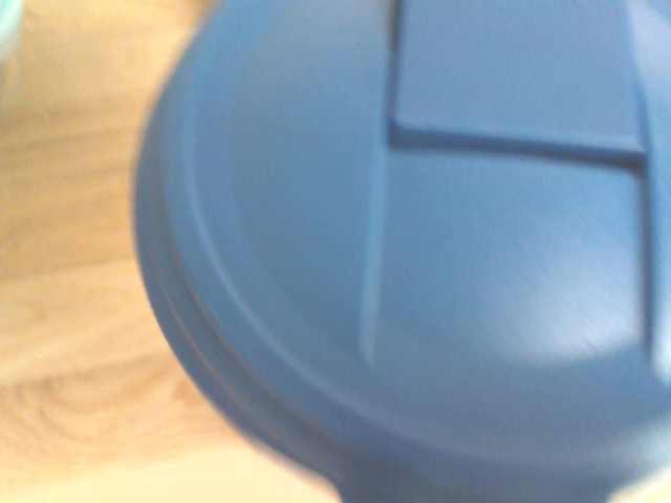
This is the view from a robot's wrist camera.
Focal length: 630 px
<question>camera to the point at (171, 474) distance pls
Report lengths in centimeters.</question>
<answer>Roughly 30.2 cm.</answer>
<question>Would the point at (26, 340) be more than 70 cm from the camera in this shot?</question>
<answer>Nope.</answer>
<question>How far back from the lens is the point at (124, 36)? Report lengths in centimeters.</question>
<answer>Approximately 38.0 cm.</answer>
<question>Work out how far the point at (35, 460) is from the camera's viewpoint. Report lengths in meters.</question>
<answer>0.295 m or so.</answer>
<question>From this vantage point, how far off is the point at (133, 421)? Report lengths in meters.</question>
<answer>It's about 0.307 m away.</answer>
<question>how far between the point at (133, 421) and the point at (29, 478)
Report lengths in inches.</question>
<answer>The distance is about 2.0 in.</answer>
